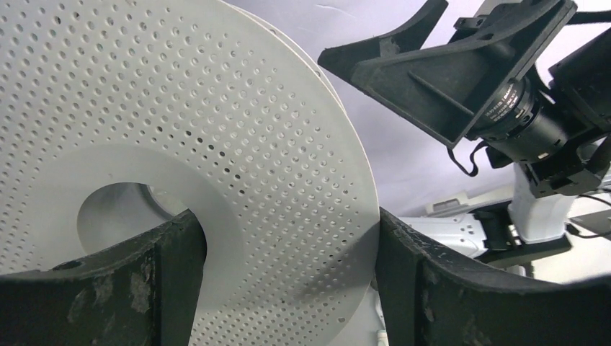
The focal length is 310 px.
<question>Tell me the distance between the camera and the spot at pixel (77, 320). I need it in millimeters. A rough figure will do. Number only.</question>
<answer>59</answer>
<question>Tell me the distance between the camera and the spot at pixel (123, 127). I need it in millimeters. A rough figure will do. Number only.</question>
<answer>113</answer>
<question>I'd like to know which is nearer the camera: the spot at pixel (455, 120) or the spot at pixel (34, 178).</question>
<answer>spot at pixel (34, 178)</answer>
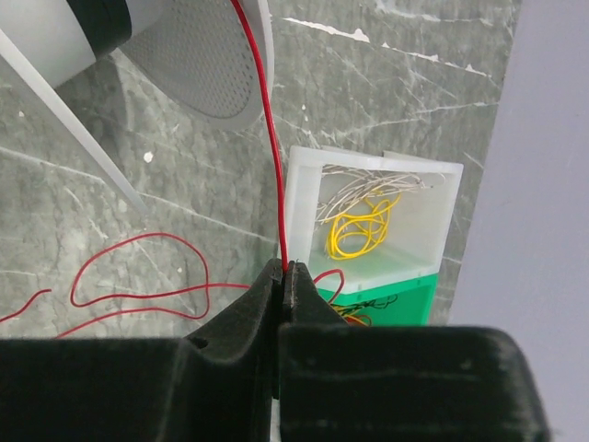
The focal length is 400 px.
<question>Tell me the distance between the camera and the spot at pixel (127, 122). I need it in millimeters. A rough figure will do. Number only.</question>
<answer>280</answer>
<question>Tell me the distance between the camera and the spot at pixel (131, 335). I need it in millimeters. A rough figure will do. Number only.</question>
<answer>327</answer>
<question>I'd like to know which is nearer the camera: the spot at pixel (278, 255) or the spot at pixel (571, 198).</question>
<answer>spot at pixel (278, 255)</answer>
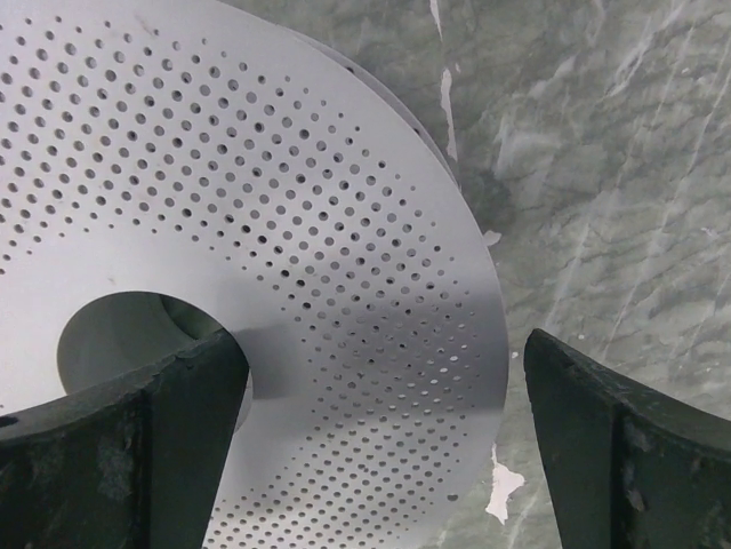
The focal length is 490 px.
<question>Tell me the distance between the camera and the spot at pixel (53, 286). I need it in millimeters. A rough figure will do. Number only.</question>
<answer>134</answer>
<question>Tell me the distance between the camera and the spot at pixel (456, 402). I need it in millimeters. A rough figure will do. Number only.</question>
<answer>138</answer>
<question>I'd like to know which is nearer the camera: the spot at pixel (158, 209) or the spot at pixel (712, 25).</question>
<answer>spot at pixel (158, 209)</answer>
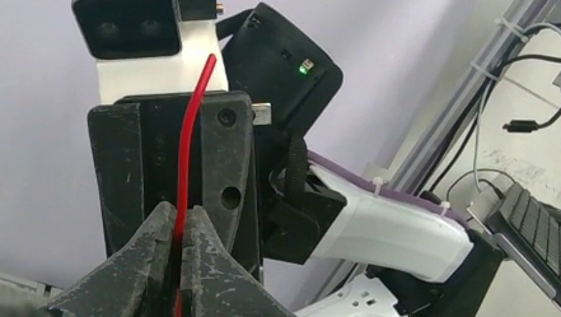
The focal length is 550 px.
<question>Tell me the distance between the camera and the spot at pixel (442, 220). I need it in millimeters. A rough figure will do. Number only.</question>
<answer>494</answer>
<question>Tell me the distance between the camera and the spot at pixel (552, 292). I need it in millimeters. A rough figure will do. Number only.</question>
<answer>597</answer>
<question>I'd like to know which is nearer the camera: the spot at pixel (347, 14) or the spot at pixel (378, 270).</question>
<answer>spot at pixel (378, 270)</answer>
